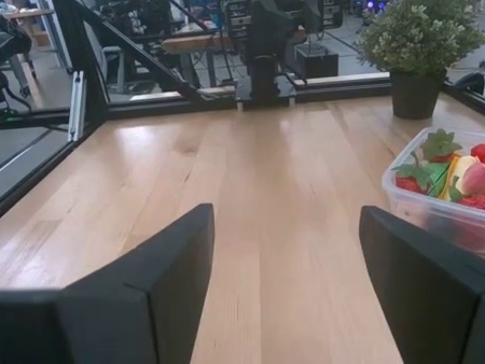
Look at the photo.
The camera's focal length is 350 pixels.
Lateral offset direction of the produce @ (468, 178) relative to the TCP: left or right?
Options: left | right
right

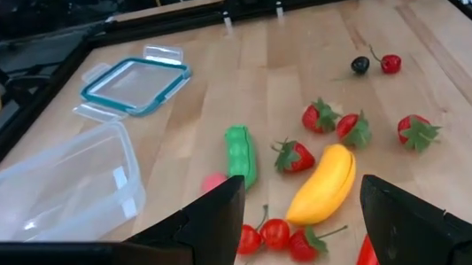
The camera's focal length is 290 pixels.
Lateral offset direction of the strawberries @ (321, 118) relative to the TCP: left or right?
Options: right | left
right

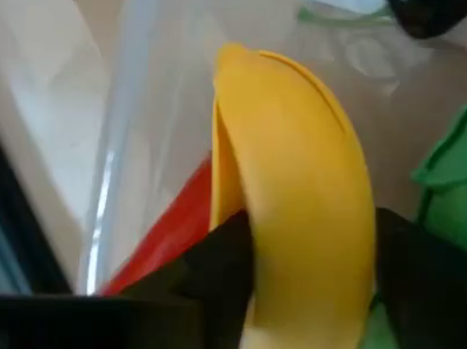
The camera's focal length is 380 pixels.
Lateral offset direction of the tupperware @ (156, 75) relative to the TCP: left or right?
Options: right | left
left

